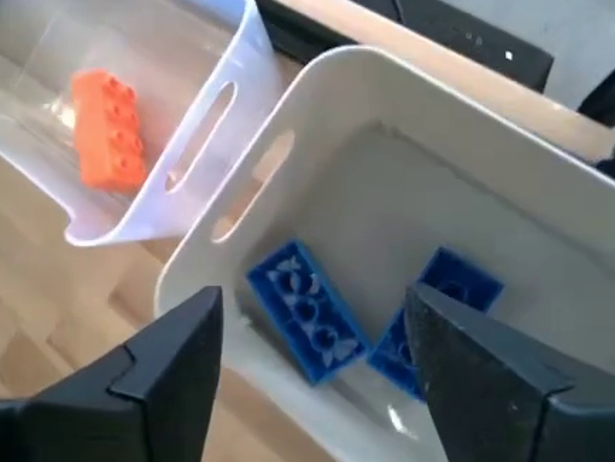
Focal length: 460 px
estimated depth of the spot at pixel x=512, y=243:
23.0 centimetres
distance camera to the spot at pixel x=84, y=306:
28.5 centimetres
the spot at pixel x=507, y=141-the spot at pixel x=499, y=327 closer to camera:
the spot at pixel x=499, y=327
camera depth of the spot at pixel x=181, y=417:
7.3 centimetres
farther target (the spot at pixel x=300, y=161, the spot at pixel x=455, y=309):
the spot at pixel x=300, y=161
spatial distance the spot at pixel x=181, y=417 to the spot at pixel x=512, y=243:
19.9 centimetres
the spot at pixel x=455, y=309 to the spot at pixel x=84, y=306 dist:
26.0 centimetres
